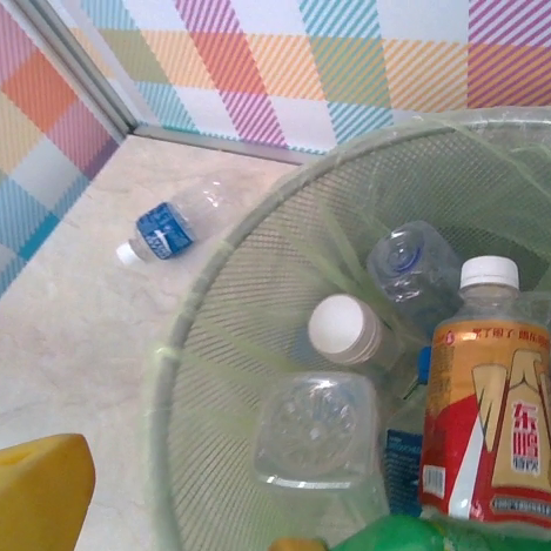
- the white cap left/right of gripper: right
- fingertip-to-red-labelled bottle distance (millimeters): 139
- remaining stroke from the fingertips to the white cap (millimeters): 161
